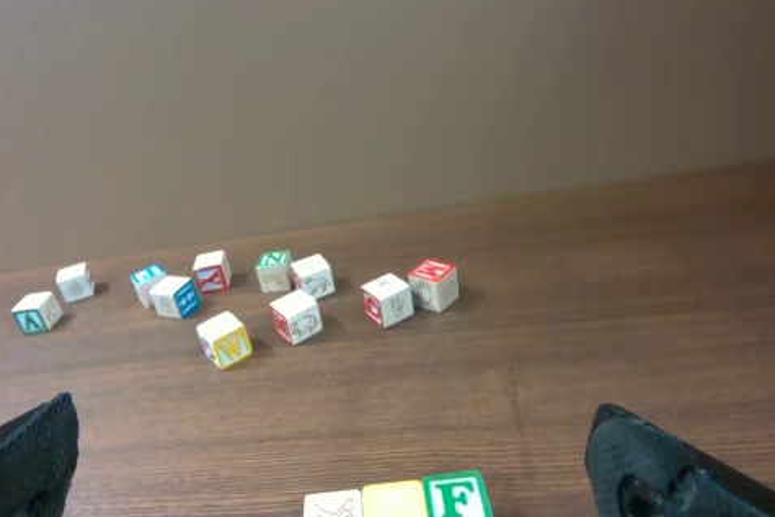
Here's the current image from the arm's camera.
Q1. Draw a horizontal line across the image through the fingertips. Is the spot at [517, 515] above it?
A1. no

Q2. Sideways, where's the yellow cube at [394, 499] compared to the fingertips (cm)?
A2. right: 2.9 centimetres

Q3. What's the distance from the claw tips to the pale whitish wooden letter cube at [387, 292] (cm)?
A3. 33.6 centimetres

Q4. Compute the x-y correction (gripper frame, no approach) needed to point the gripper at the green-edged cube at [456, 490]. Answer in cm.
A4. right: 5.9 centimetres, then down: 14.6 centimetres

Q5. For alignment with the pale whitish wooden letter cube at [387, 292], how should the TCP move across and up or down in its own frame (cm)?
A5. right: 4.2 centimetres, then down: 14.8 centimetres

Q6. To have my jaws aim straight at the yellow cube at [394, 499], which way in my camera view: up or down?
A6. down

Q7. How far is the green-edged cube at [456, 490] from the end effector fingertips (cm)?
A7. 19.2 centimetres

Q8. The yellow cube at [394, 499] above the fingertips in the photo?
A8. no

